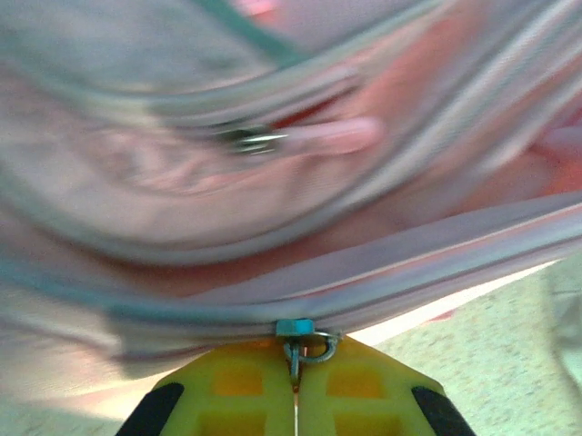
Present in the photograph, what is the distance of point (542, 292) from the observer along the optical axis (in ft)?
0.915

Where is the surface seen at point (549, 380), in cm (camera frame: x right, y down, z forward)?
(18.8, 11.8, 25.5)

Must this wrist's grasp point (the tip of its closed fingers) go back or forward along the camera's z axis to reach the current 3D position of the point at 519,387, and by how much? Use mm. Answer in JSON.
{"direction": "forward", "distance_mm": 153}

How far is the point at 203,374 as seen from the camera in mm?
67

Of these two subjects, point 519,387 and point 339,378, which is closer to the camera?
point 339,378

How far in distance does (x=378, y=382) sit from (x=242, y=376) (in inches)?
1.02

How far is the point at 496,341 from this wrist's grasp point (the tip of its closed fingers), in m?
0.223

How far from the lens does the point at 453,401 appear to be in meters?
0.229

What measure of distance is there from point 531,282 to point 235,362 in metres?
0.291

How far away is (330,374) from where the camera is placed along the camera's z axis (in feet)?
0.224

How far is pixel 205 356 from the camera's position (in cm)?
7.3

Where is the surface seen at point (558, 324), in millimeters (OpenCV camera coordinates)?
(201, 80, 263)

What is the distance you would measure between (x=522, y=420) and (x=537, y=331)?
6.5 cm

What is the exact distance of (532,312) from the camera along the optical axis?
0.885 ft

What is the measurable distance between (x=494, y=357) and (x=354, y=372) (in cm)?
23.2

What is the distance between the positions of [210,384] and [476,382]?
23.8 centimetres

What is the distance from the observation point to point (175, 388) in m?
0.062

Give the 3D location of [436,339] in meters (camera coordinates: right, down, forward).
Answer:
(0.099, 0.083, 0.239)

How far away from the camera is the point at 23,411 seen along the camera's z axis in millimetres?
165

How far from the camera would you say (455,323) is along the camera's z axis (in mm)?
247

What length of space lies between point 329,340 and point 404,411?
0.024 meters

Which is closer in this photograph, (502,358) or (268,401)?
(268,401)

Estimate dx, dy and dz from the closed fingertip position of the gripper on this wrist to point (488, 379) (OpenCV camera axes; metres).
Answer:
(0.135, 0.077, 0.148)

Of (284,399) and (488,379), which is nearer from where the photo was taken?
(284,399)
